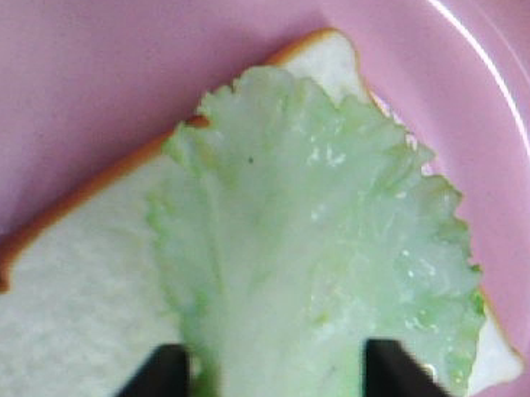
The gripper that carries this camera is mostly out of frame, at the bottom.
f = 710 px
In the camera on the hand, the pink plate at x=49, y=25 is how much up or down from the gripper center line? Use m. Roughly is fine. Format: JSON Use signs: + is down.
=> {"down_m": -0.05}
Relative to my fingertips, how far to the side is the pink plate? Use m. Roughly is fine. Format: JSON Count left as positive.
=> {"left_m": 0.05}
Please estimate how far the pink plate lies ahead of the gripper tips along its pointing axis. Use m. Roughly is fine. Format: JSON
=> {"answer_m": 0.07}
